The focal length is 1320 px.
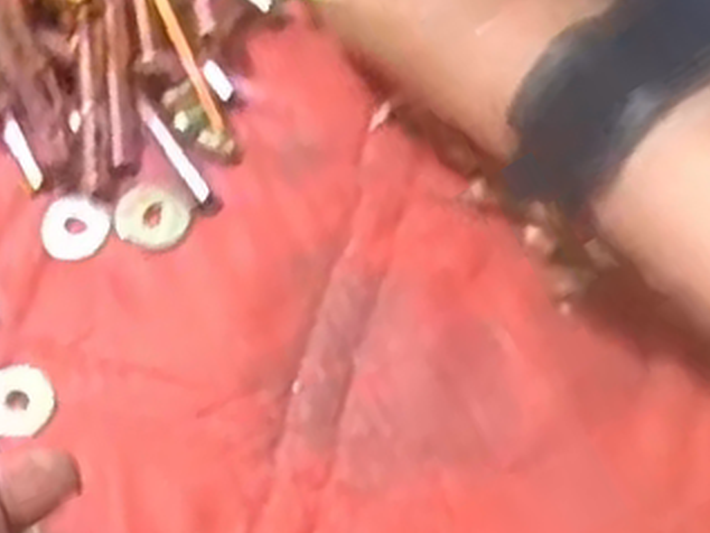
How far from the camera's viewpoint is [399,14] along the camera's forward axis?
0.408 meters

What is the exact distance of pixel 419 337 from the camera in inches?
16.31

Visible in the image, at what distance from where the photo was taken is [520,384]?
1.330 ft

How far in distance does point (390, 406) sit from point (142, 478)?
3.08 inches

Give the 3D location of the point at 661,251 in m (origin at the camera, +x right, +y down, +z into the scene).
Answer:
(0.077, -0.003, 0.348)

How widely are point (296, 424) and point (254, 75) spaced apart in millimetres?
130

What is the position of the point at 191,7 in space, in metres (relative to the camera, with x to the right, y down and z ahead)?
(-0.056, -0.088, 0.452)

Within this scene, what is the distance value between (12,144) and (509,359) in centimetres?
17.5

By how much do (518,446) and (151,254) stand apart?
0.423 ft

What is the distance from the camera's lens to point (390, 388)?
407 mm

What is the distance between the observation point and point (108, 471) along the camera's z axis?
1.263ft

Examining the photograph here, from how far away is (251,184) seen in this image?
17.13 inches

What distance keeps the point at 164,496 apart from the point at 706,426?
160 mm

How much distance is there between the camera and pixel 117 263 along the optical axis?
419mm

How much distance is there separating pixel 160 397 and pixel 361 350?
6.5 centimetres

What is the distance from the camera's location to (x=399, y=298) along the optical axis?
42.3cm

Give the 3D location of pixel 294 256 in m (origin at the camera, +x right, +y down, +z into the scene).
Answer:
(-0.020, -0.003, 0.424)

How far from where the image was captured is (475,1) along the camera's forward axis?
0.398 metres
